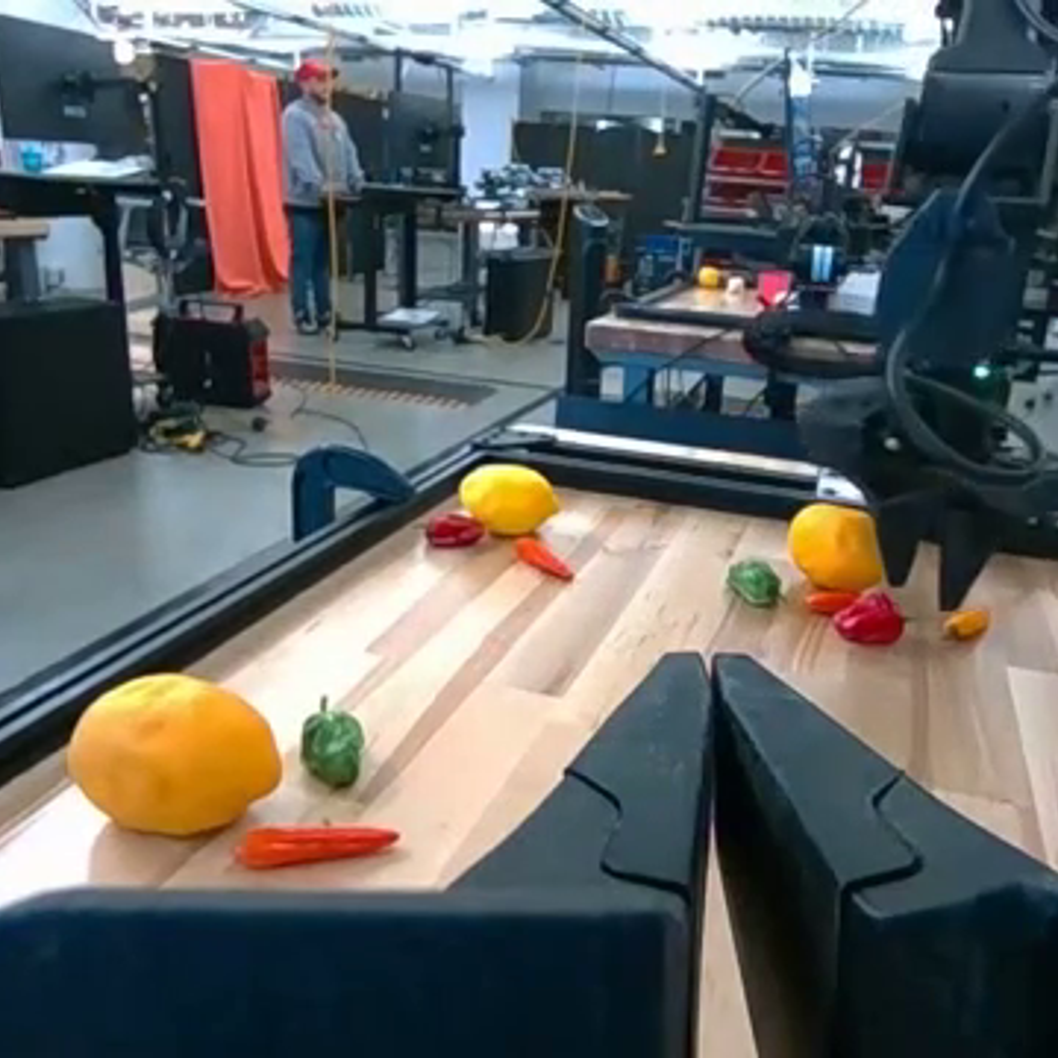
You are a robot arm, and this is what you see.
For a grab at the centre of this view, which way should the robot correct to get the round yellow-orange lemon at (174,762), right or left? left
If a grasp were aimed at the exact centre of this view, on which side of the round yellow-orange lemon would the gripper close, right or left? right
